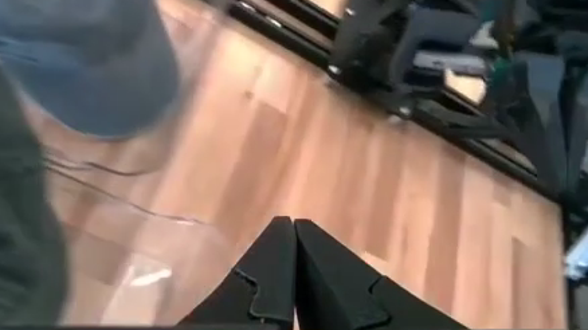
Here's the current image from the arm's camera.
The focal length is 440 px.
Does the point at 363,291 or the point at 451,311 sit farther from the camera?
=> The point at 451,311.
What's the distance from my viewpoint to the point at 203,226 (cm)? A rough figure will do. Say it as you would aloud.
=> Forty-one centimetres.
I'm trying to figure out if the point at 117,234 or the point at 398,216 is closer to the camera. Which?
=> The point at 117,234.
